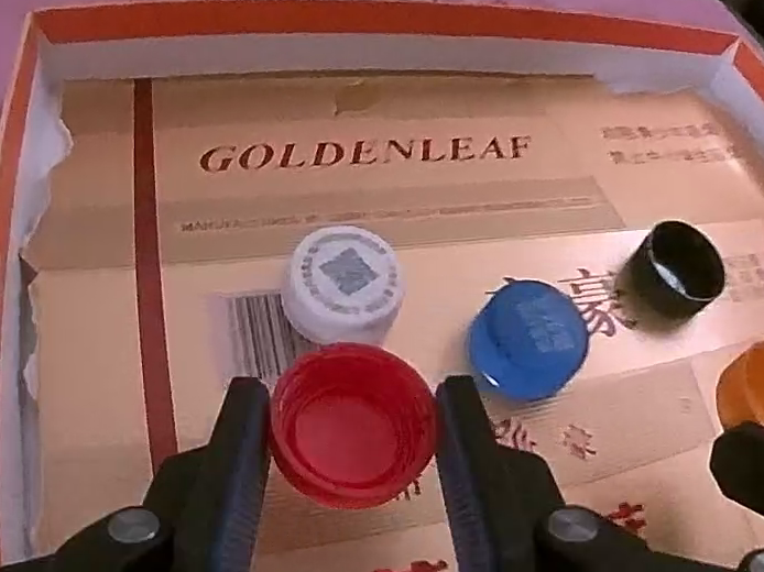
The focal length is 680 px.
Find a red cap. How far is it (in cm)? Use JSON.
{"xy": [353, 418], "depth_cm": 11.9}
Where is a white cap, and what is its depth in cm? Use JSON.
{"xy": [341, 275], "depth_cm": 16.4}
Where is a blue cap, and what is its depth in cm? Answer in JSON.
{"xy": [525, 339], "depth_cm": 16.2}
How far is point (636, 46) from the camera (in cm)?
26.6
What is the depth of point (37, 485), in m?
0.129
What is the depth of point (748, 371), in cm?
13.1
